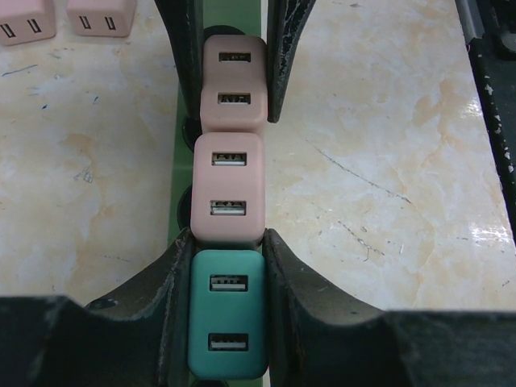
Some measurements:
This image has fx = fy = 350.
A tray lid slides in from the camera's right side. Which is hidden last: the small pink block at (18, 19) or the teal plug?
The small pink block.
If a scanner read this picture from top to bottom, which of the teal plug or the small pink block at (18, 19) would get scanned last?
The teal plug.
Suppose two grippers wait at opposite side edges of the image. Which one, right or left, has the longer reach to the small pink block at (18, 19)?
Right.
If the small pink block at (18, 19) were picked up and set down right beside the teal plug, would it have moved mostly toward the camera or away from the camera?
Toward the camera.
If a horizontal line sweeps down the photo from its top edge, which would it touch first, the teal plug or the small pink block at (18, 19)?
The small pink block.
